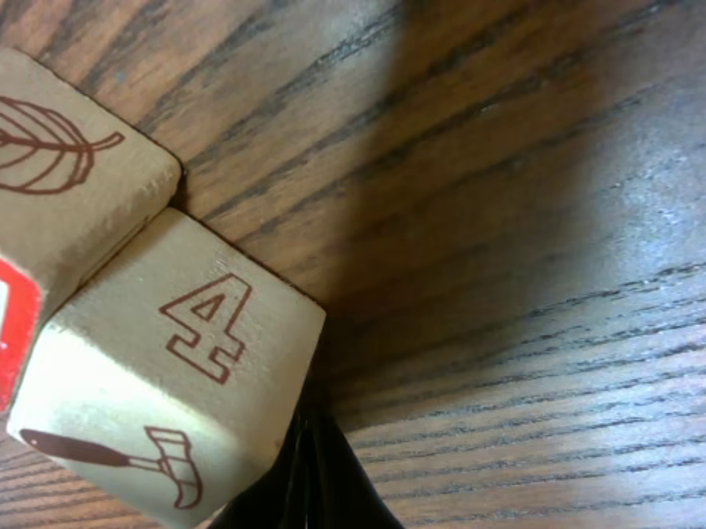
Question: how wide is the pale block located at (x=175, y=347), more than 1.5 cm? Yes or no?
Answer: yes

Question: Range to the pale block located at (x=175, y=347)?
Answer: 5.9 cm

